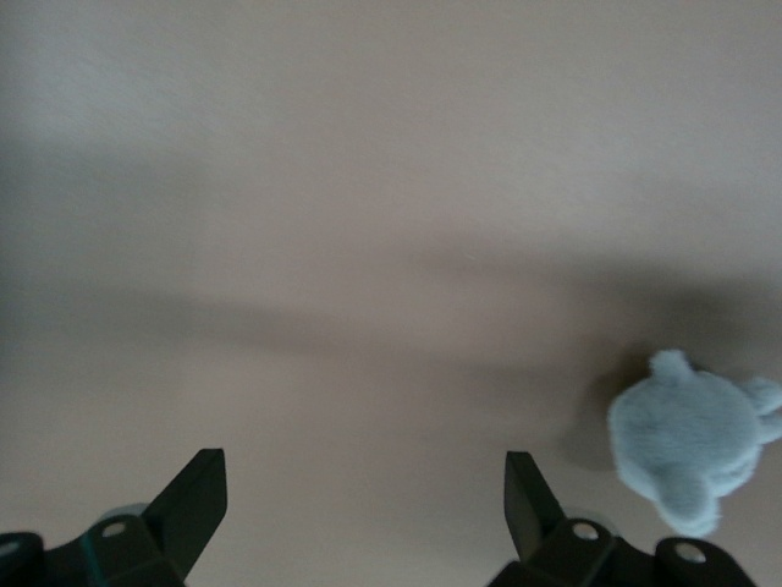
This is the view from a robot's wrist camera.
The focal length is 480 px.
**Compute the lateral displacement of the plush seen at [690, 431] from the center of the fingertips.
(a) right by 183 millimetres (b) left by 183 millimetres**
(a)

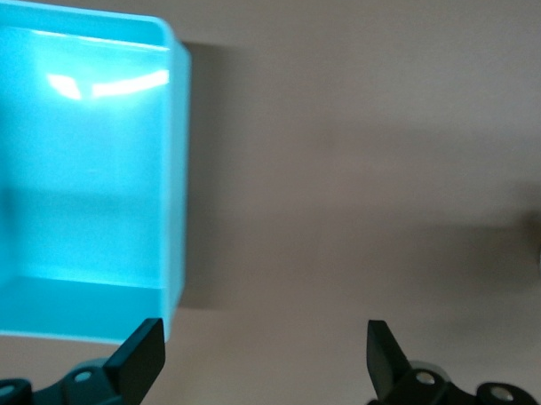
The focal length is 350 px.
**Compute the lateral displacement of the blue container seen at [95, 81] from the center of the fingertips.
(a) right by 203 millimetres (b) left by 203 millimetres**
(b)

